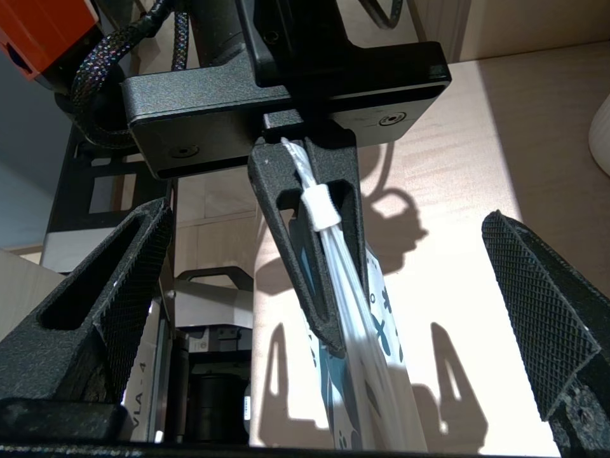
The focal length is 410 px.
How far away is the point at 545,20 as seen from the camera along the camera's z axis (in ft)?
1.118

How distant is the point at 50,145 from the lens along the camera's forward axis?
100.2cm

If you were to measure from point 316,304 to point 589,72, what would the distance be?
1.158ft

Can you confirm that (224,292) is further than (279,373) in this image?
Yes

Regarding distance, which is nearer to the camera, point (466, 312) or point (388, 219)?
point (466, 312)

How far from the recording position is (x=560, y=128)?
1.094 ft

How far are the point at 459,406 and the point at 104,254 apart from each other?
0.249m

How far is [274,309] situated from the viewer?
1.028 ft

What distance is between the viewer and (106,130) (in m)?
0.505

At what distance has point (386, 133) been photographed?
0.193 metres

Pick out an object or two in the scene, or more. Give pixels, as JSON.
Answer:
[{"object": "bag", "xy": [375, 356]}]

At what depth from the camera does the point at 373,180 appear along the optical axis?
345 millimetres

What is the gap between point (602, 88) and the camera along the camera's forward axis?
342mm

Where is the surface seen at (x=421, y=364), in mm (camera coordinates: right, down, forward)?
(78, 91, 276)

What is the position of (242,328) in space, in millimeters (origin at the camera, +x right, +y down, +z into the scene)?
(-136, 214, 876)

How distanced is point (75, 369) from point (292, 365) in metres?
0.238

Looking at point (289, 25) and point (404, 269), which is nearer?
point (289, 25)
